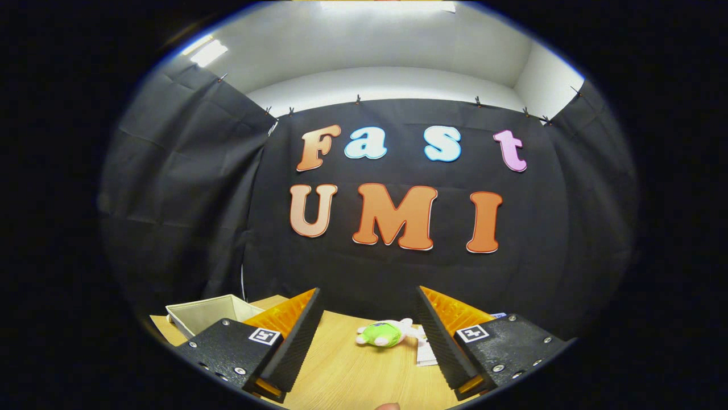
What distance separates the spot at <437, 89> from the spot at <463, 142>?
[A] 109.3 centimeters
[B] 169.9 centimeters
=> [A]
How far is the spot at <460, 246> from me, looking through this camera?
[A] 33.9 centimeters
[B] 72.3 centimeters
[C] 15.9 centimeters
=> [B]
At what distance from the camera does the spot at <372, 225> appear?
[A] 85.2 centimeters
[B] 8.4 centimeters
[C] 39.3 centimeters
[D] 18.2 centimeters
=> [A]
How far is the spot at <228, 187> from me, looking through this camera?
[A] 88.8 centimeters
[B] 172.6 centimeters
=> [A]
Which is the more distant of the spot at <463, 142> and the spot at <437, 89>?
[A] the spot at <437, 89>
[B] the spot at <463, 142>
=> [A]
From this vantage point, how far off is the spot at <487, 163>?
[A] 19.0 centimeters
[B] 9.4 centimeters
[C] 76.9 centimeters
[D] 38.2 centimeters
=> [C]
What's the z-distance of the spot at <360, 212> from the camera?
[A] 146.9 centimeters
[B] 88.5 centimeters
=> [B]
